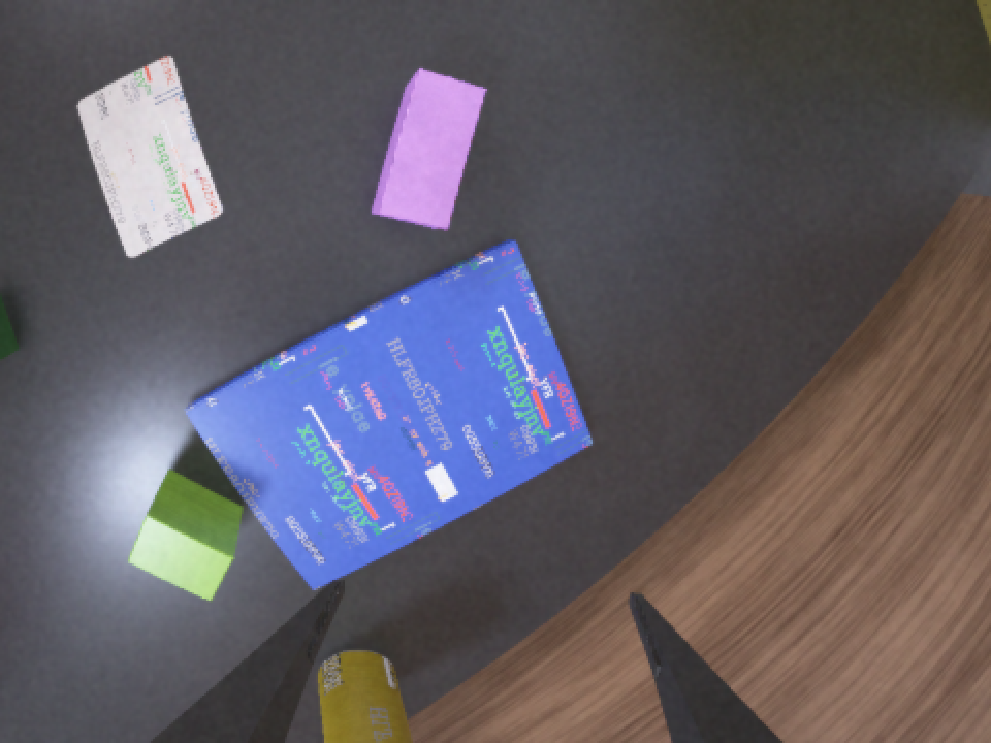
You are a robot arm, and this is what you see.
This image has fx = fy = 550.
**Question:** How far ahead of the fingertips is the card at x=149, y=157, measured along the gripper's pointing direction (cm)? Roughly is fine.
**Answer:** The card at x=149, y=157: 7 cm.

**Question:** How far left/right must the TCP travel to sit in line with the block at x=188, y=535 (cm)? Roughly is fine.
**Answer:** About 14 cm to the left.

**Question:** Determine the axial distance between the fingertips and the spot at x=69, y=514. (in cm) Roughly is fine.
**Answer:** 7 cm ahead.

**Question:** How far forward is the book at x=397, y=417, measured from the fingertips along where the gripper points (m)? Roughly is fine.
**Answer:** 0.11 m forward.

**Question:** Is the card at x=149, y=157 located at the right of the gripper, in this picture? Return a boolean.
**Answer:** False

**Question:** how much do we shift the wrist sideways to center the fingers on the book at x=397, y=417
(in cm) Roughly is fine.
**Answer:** Estimate: 5 cm to the left.

